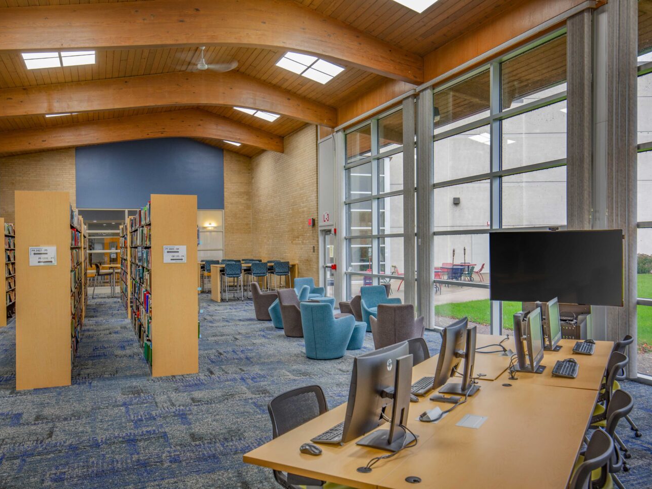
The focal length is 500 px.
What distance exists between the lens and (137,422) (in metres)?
4.36

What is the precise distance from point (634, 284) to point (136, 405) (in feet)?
16.9

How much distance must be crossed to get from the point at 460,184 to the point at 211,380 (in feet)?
15.7

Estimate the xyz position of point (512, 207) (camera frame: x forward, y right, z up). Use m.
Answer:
(7.00, 2.62, 0.52)

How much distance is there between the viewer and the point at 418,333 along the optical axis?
21.5 ft

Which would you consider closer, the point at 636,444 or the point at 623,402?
the point at 623,402

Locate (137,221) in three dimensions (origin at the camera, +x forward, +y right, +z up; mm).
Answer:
(8171, -3021, 364)

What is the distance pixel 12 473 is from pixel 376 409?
2.74 metres

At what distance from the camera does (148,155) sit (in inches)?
645

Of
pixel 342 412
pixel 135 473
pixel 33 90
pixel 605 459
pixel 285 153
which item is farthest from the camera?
pixel 285 153

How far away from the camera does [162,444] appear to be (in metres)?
3.84

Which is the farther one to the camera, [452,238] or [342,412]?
[452,238]

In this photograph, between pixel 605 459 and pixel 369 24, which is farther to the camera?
pixel 369 24

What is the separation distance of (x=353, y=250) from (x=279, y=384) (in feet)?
20.2

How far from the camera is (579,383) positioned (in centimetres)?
313

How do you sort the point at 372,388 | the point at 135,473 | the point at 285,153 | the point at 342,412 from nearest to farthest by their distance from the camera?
the point at 372,388 → the point at 342,412 → the point at 135,473 → the point at 285,153

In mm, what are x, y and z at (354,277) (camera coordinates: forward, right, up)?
(11415, 658, -758)

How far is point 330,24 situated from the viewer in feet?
25.0

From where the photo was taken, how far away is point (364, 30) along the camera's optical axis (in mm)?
7825

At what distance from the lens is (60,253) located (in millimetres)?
5541

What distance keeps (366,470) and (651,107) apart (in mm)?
5077

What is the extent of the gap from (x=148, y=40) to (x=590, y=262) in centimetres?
629

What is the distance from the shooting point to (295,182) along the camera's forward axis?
13984 mm
